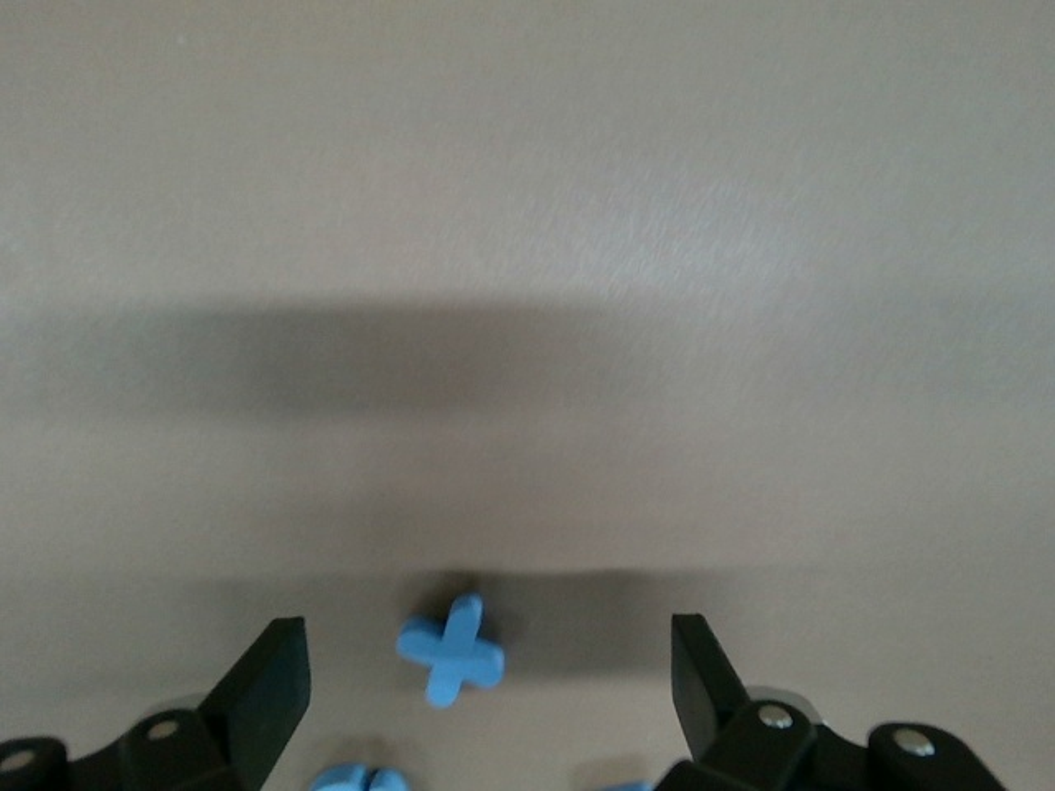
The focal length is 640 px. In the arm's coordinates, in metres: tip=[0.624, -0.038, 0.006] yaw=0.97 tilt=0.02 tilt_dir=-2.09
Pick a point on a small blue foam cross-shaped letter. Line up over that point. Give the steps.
Small blue foam cross-shaped letter: pixel (450, 648)
Where the gripper would land: (492, 609)
Offset right in the image ≈ -0.011 m
Offset up in the image ≈ -0.007 m
Image right, in the arm's axes = (cos(yaw), sin(yaw)) = (cos(0.97), sin(0.97)) = (0.565, 0.825)
Image up, in the arm's axes = (-sin(yaw), cos(yaw)) = (-0.825, 0.565)
Move = offset right × image right + offset up × image up = -0.011 × (0.565, 0.825) + (-0.007) × (-0.825, 0.565) = (0.000, -0.013) m
Target = tip + move = (0.624, -0.038) + (0.000, -0.013) = (0.624, -0.051) m
Length of the move = √(0.000² + (-0.013)²) = 0.013 m
Already lined up (within 0.02 m)? 0.013 < 0.02, so yes
